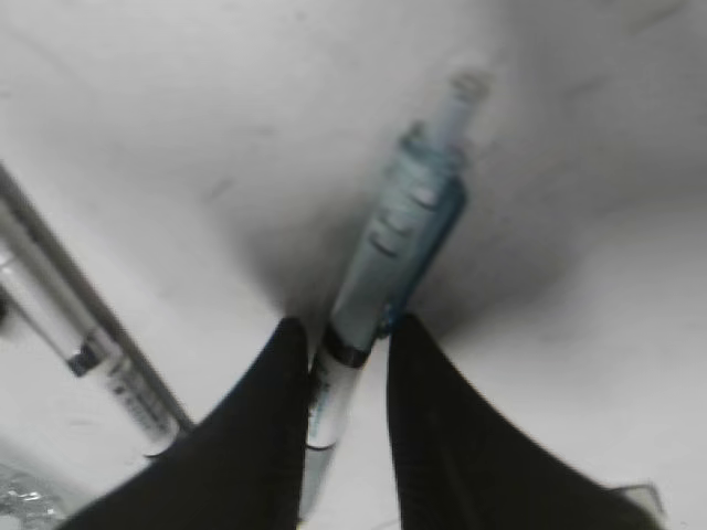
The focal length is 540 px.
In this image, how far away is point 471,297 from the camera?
0.369 feet

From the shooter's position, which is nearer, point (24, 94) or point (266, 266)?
point (24, 94)

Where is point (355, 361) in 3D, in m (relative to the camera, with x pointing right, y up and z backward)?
(0.000, -0.024, -0.110)

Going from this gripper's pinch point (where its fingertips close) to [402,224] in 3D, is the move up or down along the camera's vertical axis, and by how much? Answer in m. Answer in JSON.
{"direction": "up", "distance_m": 0.029}

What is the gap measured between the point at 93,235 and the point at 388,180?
60mm

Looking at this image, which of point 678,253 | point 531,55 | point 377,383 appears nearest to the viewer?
point 531,55

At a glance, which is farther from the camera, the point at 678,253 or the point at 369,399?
the point at 369,399

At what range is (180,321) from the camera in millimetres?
123

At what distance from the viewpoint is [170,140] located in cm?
9.4

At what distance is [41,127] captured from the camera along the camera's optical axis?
0.09 meters

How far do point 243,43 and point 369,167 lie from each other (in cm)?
2.8

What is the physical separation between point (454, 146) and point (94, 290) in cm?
8.3

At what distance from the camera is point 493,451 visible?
0.07m

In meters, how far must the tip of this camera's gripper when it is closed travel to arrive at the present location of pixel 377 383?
0.01

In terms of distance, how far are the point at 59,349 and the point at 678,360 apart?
0.451ft

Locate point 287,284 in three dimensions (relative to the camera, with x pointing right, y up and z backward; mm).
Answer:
(-14, -8, -113)

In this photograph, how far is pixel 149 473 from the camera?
0.07m

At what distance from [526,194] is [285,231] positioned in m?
0.04

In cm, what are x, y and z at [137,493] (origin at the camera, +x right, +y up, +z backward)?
(-2.4, -2.8, -6.1)

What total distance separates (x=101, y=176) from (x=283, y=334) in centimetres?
4.5

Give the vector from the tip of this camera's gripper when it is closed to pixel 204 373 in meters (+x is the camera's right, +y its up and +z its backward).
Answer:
(-0.036, -0.007, -0.013)

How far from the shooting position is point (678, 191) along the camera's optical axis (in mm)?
93

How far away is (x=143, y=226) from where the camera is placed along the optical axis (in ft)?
0.35

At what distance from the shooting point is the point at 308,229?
10.4 cm

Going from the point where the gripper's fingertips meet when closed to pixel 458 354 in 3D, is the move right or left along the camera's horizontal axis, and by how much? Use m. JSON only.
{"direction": "right", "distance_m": 0.025}

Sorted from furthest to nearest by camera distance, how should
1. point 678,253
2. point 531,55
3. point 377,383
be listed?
1. point 377,383
2. point 678,253
3. point 531,55

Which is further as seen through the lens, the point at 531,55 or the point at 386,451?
the point at 386,451
